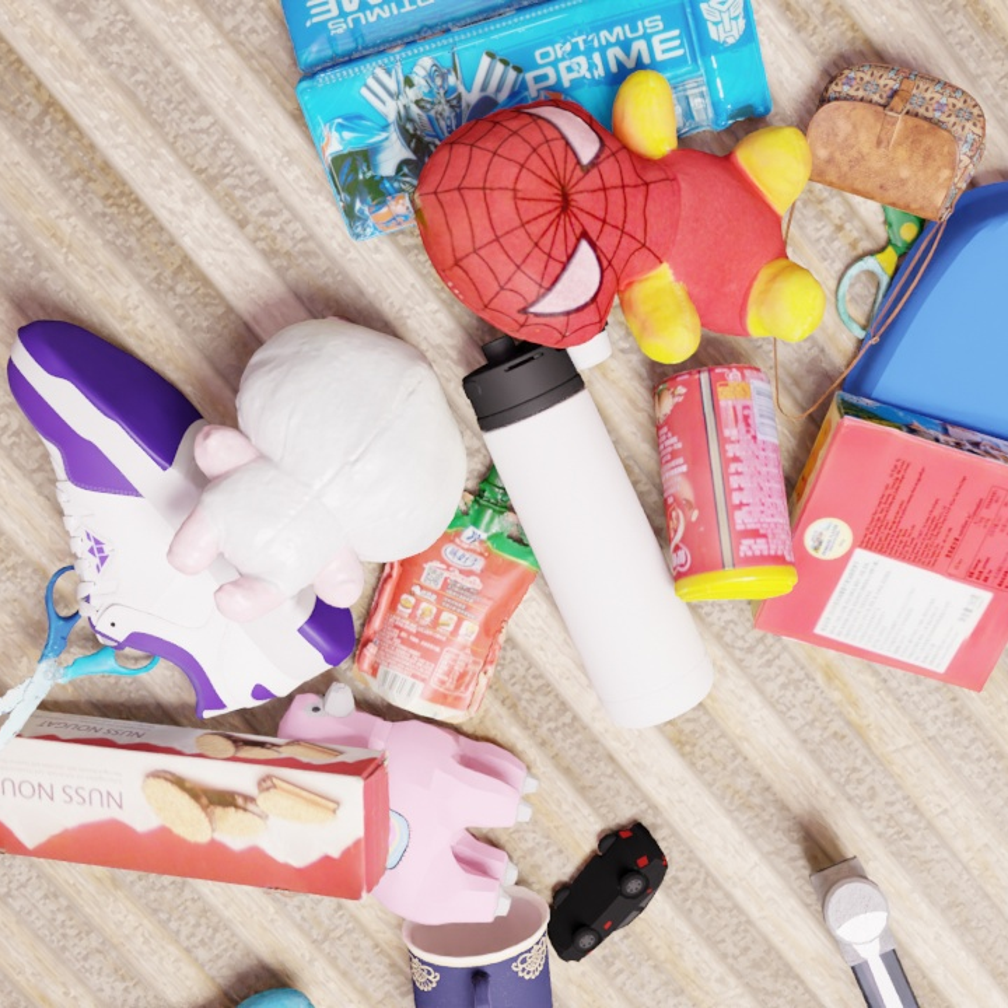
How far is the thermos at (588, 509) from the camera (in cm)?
72.8
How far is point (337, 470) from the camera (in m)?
0.623
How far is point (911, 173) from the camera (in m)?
0.679
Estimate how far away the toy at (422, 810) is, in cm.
74.8
